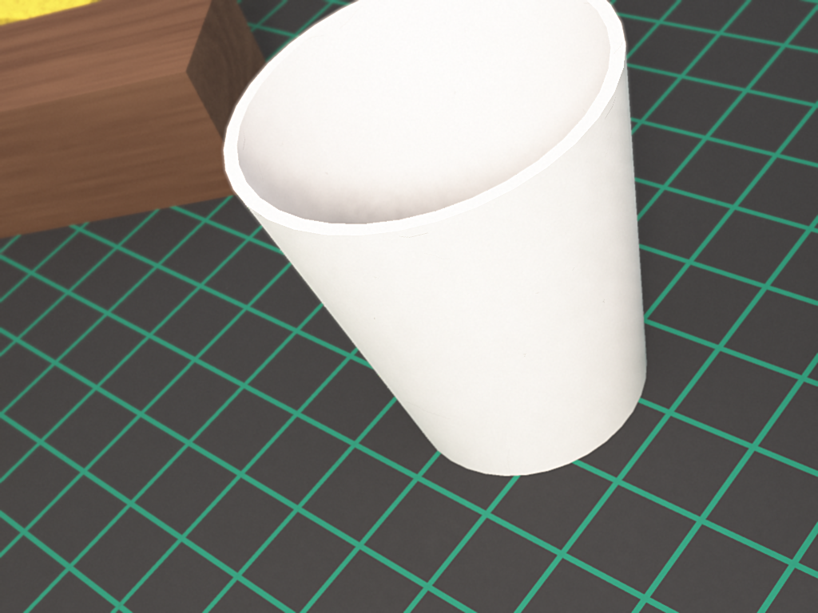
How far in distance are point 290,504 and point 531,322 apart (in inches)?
3.84

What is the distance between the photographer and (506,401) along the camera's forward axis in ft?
0.93

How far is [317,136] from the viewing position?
30.2 cm

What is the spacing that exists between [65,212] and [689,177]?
21.7 cm

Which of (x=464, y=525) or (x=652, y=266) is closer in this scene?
(x=464, y=525)

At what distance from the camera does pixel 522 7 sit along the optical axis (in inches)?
11.39

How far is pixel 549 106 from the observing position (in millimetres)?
303

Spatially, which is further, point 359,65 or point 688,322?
point 688,322

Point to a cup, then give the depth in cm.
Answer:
(491,272), 24.8 cm

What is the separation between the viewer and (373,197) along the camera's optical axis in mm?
318

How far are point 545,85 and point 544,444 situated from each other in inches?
3.37

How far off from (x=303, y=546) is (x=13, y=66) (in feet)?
0.70

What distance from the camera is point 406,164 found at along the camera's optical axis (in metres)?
0.32

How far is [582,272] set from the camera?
262mm

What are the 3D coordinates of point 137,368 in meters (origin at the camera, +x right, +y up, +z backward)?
(-0.082, -0.019, -0.383)

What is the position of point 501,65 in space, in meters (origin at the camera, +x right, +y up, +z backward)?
(0.022, 0.058, -0.303)

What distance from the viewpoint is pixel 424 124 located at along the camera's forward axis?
316mm

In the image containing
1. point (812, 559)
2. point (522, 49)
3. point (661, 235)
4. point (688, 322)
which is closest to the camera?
point (812, 559)
